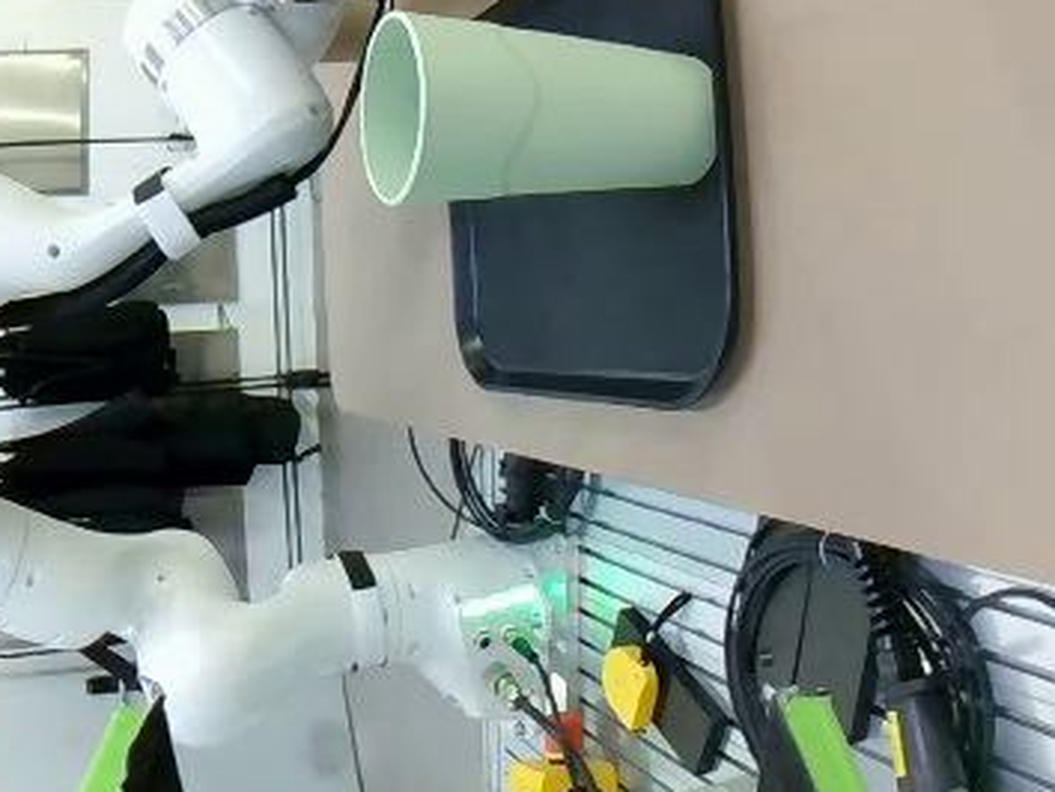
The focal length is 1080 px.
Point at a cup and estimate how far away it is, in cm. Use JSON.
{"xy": [475, 108], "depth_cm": 43.9}
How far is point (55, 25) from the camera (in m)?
3.833
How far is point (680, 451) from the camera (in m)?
0.557
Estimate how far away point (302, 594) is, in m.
0.974
